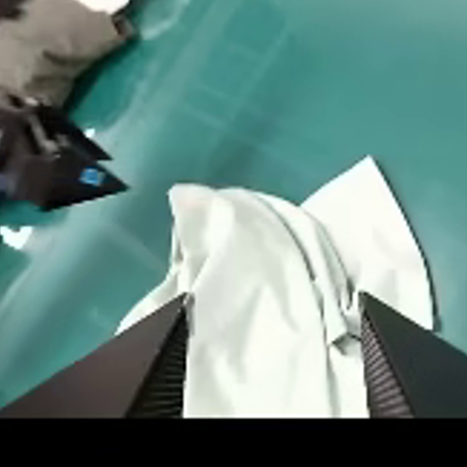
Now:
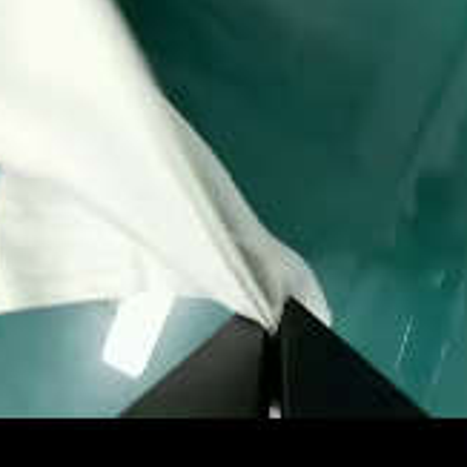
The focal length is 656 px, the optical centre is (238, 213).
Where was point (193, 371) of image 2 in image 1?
on the gripper
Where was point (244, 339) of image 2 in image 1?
on the gripper
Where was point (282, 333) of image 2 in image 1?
on the gripper
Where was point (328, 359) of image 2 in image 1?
on the gripper
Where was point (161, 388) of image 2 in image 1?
on the gripper
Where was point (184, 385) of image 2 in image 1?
on the gripper
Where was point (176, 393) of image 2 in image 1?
on the gripper
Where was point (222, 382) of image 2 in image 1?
on the gripper
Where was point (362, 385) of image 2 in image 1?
on the gripper
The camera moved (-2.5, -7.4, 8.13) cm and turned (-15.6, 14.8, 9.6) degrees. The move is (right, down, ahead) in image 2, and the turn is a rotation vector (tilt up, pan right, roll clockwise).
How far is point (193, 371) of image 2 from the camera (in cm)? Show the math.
Same point in image 1: it moves with the camera, so can't triangulate
Depth ≈ 11.9 cm
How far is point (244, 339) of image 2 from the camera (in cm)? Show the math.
Same point in image 1: it moves with the camera, so can't triangulate
Depth ≈ 13.6 cm
